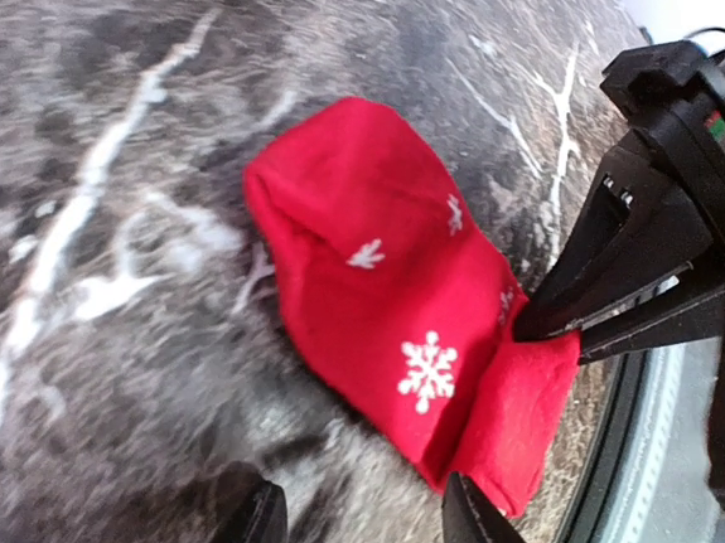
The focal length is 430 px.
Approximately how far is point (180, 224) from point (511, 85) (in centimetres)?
17.1

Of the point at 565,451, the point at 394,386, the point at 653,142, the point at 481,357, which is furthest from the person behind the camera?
the point at 565,451

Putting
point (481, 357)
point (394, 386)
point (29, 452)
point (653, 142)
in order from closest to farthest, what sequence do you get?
point (29, 452), point (653, 142), point (394, 386), point (481, 357)

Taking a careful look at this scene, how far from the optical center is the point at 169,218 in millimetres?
94

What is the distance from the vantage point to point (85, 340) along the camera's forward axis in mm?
79

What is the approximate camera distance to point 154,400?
3.38 inches

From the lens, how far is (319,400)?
0.109 metres

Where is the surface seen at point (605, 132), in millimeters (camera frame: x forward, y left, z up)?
(260, -170, 96)

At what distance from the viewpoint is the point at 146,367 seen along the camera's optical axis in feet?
0.283

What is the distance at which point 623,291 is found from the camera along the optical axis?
0.108 meters

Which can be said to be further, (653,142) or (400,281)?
(400,281)

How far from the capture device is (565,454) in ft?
0.568

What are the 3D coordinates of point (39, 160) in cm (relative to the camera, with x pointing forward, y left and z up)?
(7.7, 7.3, 2.5)

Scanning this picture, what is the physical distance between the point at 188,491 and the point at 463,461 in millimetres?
72

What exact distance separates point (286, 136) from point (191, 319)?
5.3 centimetres

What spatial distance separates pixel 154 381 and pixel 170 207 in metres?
0.040

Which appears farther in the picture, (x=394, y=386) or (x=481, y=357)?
(x=481, y=357)

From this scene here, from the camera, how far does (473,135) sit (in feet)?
0.538

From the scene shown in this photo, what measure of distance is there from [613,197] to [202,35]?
14.0 cm

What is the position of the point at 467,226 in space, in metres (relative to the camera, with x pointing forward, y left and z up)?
(0.138, -0.034, 0.015)

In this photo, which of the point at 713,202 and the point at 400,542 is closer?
the point at 713,202

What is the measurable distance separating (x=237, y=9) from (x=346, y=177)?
0.064 meters

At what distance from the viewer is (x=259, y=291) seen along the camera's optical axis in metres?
0.104
